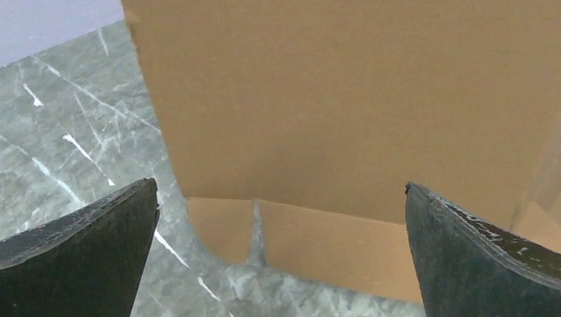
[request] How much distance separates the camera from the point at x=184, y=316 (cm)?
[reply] I'd say 34.8 cm.
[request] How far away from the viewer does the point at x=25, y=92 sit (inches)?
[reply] It's 20.0 in away.
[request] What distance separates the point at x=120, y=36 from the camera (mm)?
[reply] Looks like 586 mm.
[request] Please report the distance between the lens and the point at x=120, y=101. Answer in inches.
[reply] It's 19.9 in away.
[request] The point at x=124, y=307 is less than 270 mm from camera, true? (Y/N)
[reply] Y.
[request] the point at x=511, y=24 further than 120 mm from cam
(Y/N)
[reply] Y.
